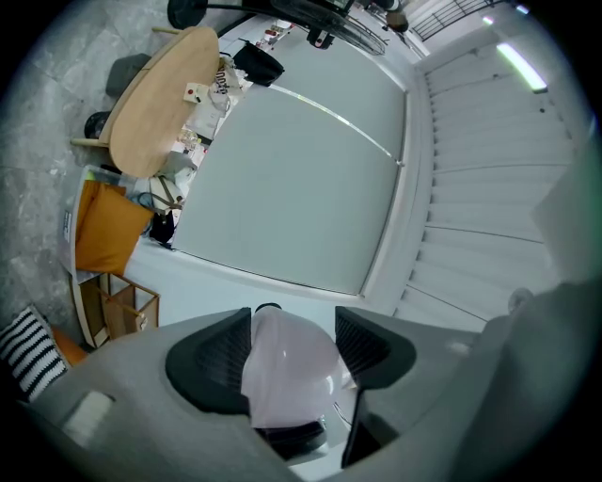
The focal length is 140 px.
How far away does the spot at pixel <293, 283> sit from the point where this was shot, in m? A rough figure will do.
1.25 m
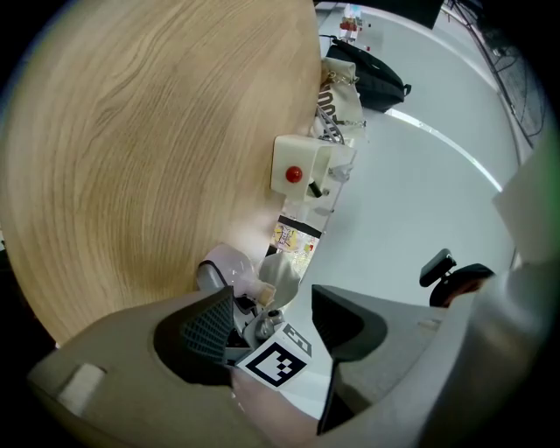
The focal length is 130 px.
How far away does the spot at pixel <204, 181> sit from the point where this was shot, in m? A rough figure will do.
0.13 m
